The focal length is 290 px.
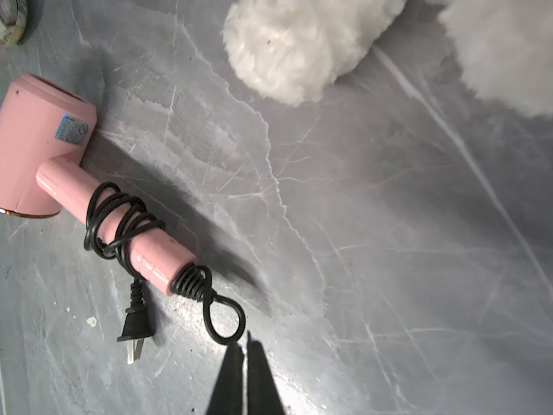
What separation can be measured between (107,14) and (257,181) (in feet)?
0.848

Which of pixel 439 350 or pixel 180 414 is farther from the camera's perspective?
pixel 180 414

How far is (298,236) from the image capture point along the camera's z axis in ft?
0.703

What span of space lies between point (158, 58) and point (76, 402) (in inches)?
12.86

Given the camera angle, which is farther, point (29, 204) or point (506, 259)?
point (29, 204)

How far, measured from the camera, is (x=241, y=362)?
0.291 ft

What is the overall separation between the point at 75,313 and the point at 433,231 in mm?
325

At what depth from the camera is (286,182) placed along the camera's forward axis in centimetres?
21.9

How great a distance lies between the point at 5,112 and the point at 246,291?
256 mm

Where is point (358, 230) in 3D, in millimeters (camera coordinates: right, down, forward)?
(53, 14, 203)

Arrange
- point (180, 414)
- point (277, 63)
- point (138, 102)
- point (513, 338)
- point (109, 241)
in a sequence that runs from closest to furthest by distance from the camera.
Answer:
point (277, 63)
point (513, 338)
point (109, 241)
point (180, 414)
point (138, 102)

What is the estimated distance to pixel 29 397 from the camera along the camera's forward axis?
28.8cm

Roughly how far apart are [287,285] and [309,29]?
152 mm

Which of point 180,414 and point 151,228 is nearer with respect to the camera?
point 151,228

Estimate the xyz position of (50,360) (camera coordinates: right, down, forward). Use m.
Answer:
(-0.241, 0.152, 0.282)

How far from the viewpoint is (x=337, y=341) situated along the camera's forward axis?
20.3cm

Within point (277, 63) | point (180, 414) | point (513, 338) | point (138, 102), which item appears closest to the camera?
point (277, 63)

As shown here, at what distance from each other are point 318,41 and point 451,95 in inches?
3.97

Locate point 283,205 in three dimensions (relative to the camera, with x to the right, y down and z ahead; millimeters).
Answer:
(4, -2, 219)

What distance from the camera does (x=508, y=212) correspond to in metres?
0.182

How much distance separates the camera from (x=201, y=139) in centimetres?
24.3

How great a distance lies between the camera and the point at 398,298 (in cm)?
19.4

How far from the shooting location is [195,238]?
0.239 meters
